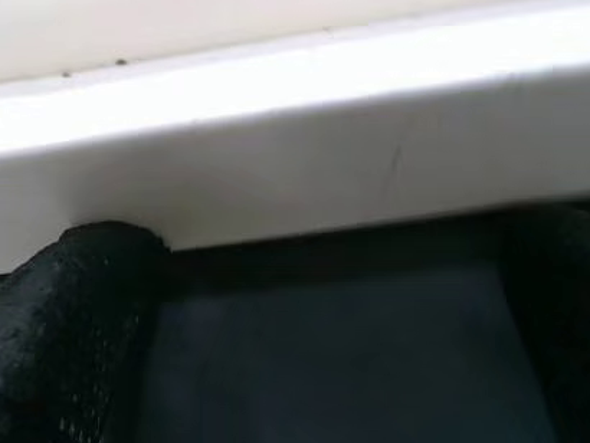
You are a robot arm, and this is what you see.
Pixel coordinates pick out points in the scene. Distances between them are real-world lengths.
Distance (the spot at (x=269, y=207), the spot at (x=252, y=272)): 0.017 m
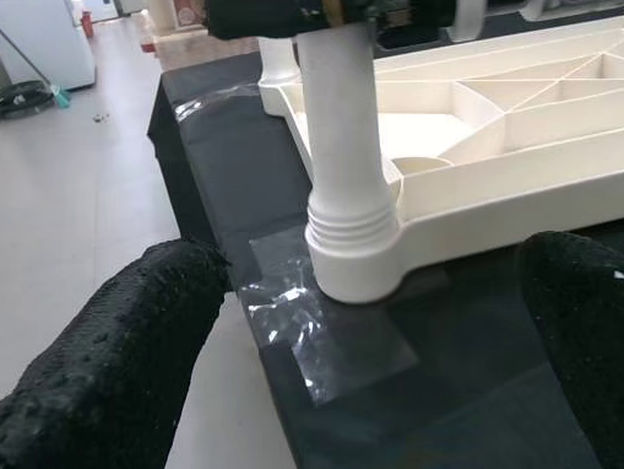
Distance (the spot at (x=186, y=339), the spot at (x=341, y=240)): 0.181 m
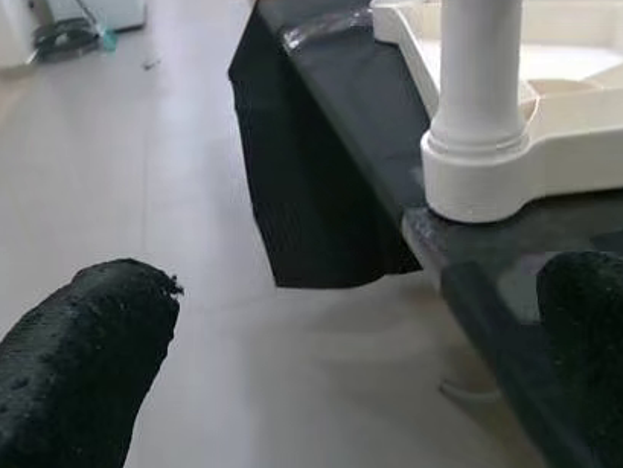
Distance (the spot at (x=608, y=165), the spot at (x=270, y=189)): 0.650 m
